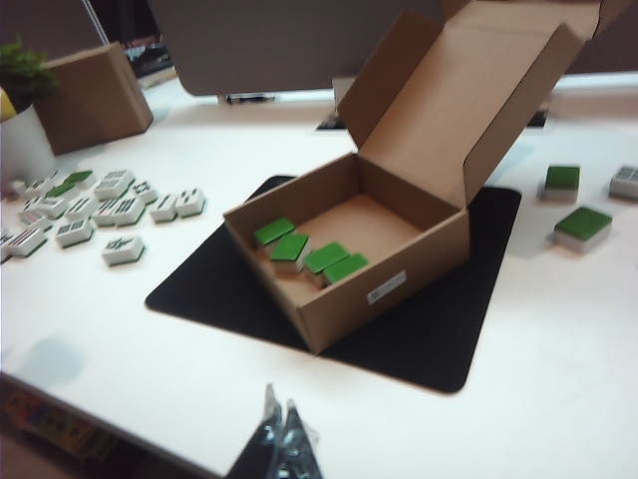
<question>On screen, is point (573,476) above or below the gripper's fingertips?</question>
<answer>Below.</answer>
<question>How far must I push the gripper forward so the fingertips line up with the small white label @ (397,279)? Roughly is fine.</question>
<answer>27 cm.</answer>
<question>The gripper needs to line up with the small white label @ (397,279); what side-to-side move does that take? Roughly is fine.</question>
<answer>Right 7 cm.</answer>
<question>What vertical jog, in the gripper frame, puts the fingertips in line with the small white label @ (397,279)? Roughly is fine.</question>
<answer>Down 17 cm.</answer>
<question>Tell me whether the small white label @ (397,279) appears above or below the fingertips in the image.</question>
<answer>Above.</answer>
